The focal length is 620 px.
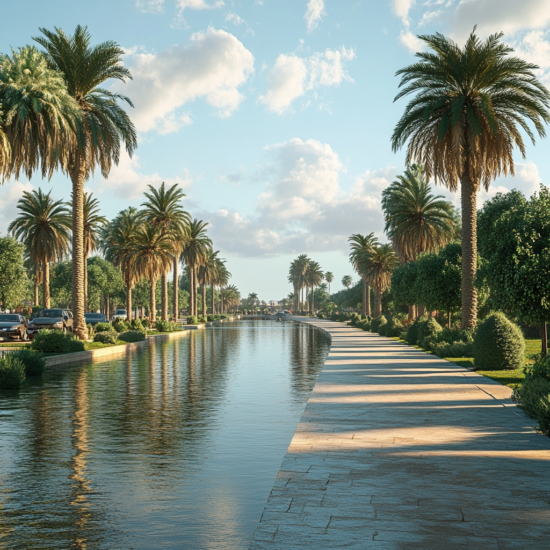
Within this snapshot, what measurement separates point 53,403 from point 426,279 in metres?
23.8

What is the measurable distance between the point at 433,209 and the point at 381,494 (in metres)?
40.7

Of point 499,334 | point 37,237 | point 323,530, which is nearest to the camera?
point 323,530

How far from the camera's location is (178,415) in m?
11.9

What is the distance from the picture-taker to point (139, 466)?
8070 millimetres

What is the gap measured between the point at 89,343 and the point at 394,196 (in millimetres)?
24942

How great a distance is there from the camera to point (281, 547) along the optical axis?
497cm

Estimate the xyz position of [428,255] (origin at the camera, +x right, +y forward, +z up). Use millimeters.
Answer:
(8685, 35062, 1076)

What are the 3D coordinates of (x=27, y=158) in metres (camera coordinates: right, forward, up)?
(-9.63, 24.19, 4.53)

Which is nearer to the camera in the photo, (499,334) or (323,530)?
(323,530)

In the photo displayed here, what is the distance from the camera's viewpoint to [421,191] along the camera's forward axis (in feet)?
148

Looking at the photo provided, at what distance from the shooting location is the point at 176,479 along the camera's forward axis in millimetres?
7449

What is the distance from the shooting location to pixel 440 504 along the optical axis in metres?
6.04

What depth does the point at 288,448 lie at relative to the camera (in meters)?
8.95

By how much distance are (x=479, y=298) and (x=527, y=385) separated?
2301 cm

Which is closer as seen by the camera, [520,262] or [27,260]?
[520,262]

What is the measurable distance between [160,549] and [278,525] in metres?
1.03

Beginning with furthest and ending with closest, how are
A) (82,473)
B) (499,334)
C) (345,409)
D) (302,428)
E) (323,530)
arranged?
1. (499,334)
2. (345,409)
3. (302,428)
4. (82,473)
5. (323,530)

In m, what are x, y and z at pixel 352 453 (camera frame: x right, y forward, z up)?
(1.02, 8.18, -2.34)

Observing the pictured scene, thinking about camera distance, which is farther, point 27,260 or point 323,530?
point 27,260

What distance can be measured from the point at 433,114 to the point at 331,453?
22.0m

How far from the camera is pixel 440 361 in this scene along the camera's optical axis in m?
23.2

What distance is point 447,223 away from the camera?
147ft
